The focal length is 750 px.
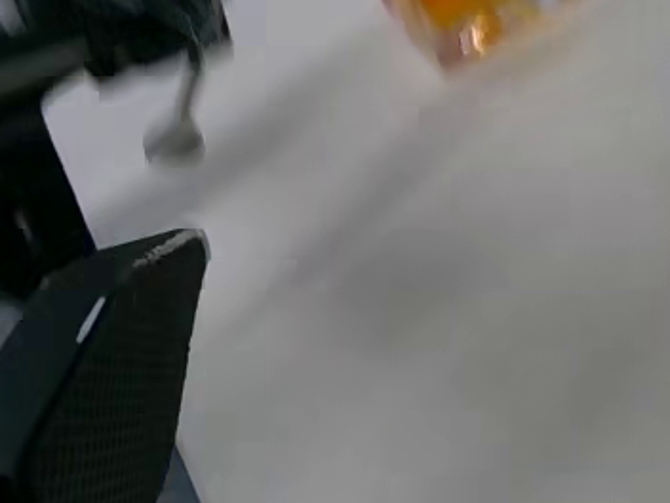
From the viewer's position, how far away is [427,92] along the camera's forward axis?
357 mm

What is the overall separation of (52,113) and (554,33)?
0.339 metres

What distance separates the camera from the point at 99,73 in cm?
26.4

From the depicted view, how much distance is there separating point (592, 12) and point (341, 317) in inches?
7.56

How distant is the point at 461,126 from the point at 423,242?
0.227 feet

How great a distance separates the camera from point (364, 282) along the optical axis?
0.288m

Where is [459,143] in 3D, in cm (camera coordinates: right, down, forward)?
(5.4, -4.7, 32.2)

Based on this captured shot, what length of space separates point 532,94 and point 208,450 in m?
0.197

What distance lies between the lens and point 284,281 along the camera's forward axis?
0.308 metres

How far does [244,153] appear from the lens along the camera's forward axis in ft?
1.279

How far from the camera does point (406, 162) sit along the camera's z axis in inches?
12.90

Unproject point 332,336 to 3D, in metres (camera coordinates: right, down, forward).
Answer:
(-0.001, 0.030, 0.276)

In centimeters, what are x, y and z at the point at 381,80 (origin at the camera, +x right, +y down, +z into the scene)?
(2.4, -8.7, 37.9)

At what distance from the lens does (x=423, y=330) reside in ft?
0.852

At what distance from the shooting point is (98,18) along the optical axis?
0.779 feet

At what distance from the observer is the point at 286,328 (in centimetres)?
28.9

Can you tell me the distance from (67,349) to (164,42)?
210mm
